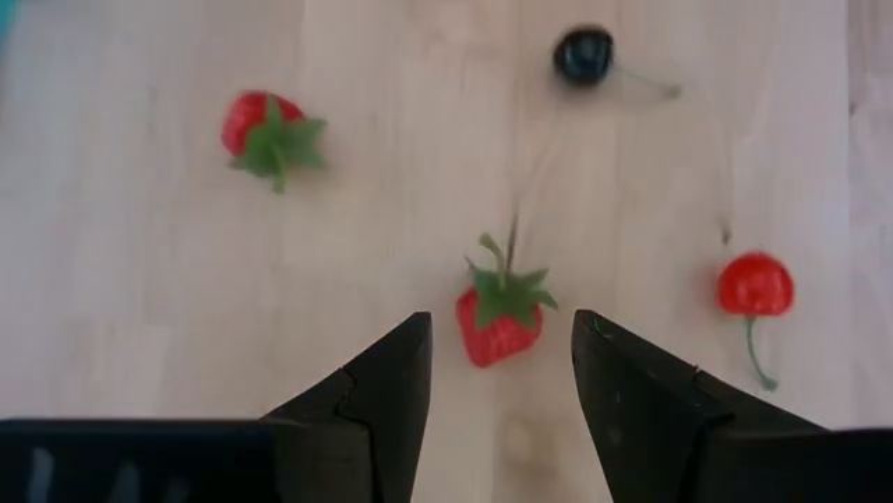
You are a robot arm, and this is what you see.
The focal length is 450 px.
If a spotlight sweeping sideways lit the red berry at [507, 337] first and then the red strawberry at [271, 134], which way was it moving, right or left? left
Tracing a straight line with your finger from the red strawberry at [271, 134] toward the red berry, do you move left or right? right
